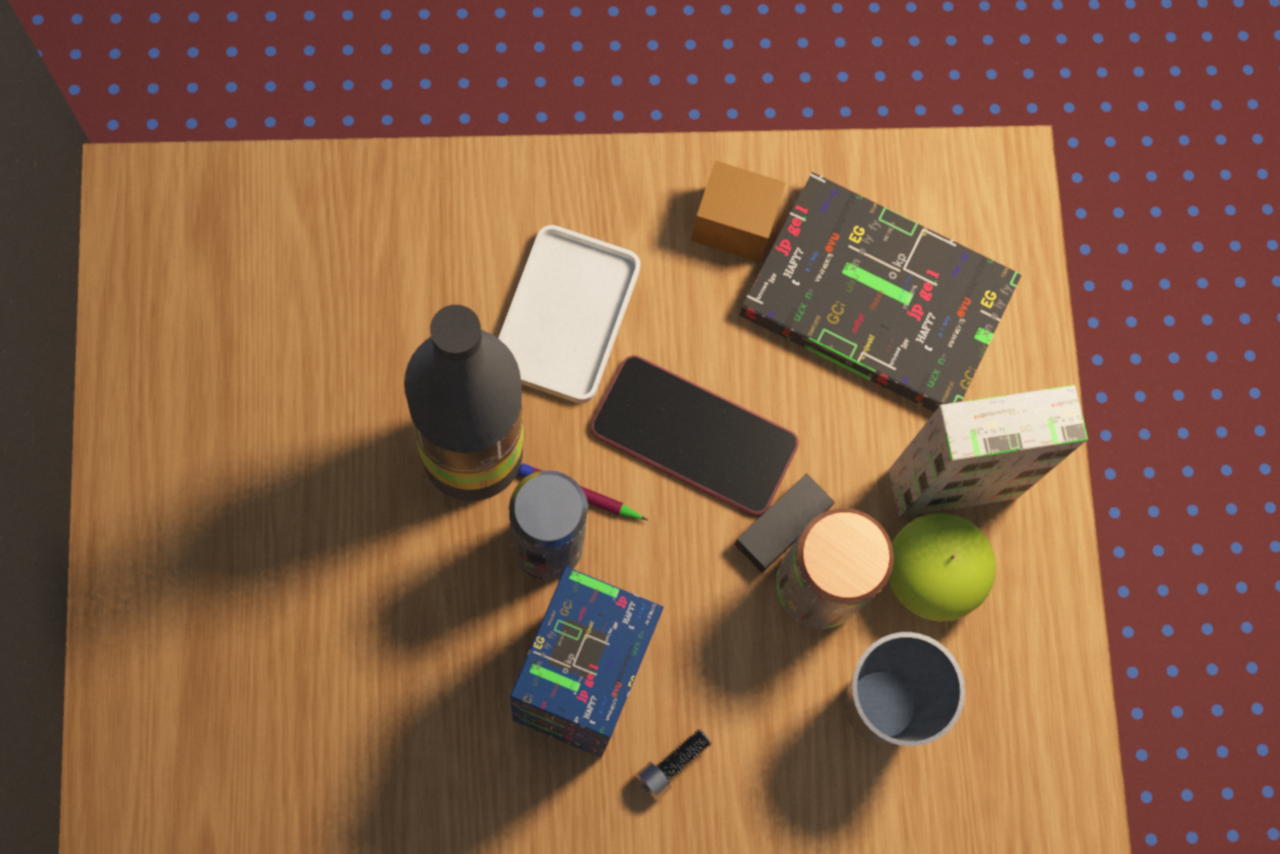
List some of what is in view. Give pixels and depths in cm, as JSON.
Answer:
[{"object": "can", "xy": [547, 524], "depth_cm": 122.2}, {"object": "bottle", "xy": [465, 406], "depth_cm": 115.4}]

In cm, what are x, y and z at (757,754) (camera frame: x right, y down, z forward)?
(8.5, 23.6, 132.5)

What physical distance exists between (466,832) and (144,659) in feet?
0.862

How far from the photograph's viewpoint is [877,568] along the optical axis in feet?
4.067

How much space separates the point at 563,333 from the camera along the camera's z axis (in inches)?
54.88

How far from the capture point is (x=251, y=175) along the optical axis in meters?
1.416

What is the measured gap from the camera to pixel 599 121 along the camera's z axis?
220.2cm

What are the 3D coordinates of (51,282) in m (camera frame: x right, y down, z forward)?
(-0.419, -0.103, 1.306)

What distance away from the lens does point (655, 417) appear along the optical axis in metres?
1.376

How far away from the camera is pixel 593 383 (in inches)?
54.54

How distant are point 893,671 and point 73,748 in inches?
23.16

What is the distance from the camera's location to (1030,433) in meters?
1.206

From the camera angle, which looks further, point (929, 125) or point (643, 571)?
point (929, 125)

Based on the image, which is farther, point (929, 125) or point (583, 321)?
point (929, 125)

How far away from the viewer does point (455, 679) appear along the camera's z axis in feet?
4.351

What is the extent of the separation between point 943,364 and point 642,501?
24.9 cm

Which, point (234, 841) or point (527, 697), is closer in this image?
point (527, 697)

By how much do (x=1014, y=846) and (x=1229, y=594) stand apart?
885 millimetres
